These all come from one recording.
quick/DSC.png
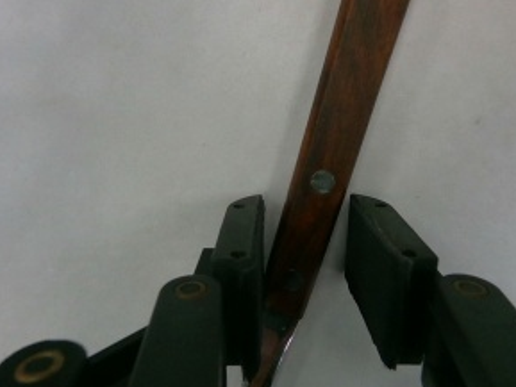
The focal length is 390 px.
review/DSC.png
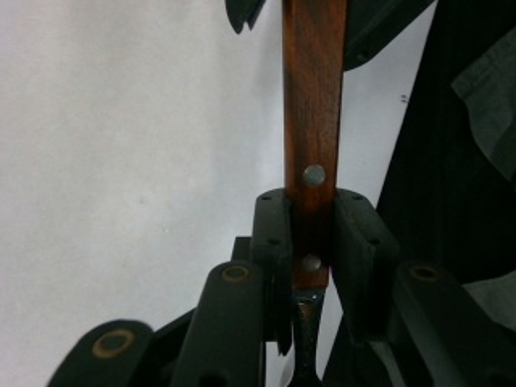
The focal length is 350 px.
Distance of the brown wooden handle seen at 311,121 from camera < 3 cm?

Nope

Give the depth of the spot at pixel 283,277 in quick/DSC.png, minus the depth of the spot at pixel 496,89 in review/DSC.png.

-9.8 cm

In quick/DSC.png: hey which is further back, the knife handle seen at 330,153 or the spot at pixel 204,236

The spot at pixel 204,236

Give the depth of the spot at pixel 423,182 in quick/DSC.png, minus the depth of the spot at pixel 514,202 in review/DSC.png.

-9.5 cm

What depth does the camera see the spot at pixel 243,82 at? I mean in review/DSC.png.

12.9 cm

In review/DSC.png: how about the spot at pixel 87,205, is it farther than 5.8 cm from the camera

Yep

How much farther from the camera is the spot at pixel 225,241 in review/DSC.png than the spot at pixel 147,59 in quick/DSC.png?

3.3 cm

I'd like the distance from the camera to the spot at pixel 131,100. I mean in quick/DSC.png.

10.7 cm

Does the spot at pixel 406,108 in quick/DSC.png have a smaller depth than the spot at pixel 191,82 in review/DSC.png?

Yep

